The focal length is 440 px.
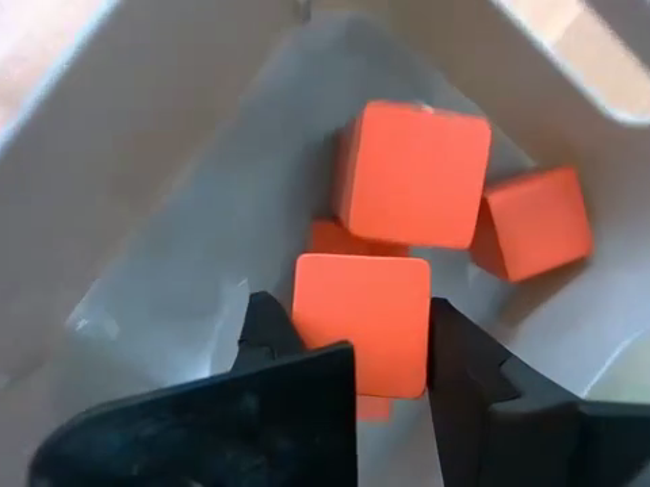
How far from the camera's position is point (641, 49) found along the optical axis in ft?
0.285

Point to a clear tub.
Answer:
(137, 161)

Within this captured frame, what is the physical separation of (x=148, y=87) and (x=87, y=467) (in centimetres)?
8.5

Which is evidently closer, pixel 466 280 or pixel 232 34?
pixel 232 34

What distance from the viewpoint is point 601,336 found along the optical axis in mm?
120

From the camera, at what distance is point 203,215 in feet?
0.510

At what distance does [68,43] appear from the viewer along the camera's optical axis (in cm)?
14.8

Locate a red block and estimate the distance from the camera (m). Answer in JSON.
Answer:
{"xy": [359, 318], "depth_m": 0.094}

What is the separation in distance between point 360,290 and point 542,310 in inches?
3.53

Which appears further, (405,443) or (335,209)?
(405,443)

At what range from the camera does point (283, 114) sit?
15.3cm

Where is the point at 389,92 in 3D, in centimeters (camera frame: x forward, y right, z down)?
(15.3, 2.3, -5.3)

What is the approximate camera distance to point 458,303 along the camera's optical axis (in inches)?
6.46

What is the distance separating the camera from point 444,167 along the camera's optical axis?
0.318 ft

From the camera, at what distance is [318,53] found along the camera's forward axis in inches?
5.92

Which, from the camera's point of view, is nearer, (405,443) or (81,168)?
(81,168)

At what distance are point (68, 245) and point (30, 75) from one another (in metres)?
0.063

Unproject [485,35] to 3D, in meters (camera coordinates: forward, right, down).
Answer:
(0.121, 0.046, -0.060)

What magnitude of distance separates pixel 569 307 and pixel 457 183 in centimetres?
7.5
